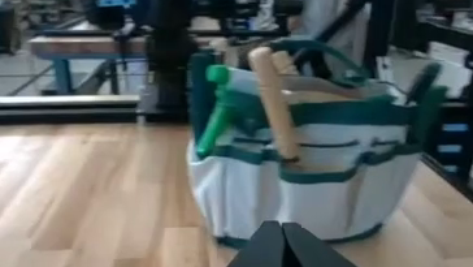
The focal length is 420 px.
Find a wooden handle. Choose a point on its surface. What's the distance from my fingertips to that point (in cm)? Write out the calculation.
Where the fingertips would meet: at (281, 248), depth: about 11.0 cm
Wooden handle: at (260, 57), depth: about 32.6 cm
Ahead = object depth - fingertip depth = 32.6 - 11.0 = 21.6 cm
Right of the fingertips: about 0.4 cm
Down from the fingertips: about -11.0 cm
Straight-line distance = sqrt(ahead^2 + right^2 + down^2) = sqrt(21.6^2 + 0.4^2 + (-11.0)^2) = 24.2 cm
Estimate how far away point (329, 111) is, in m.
0.366
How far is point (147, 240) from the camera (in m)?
0.428
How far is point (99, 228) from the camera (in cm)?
44.9
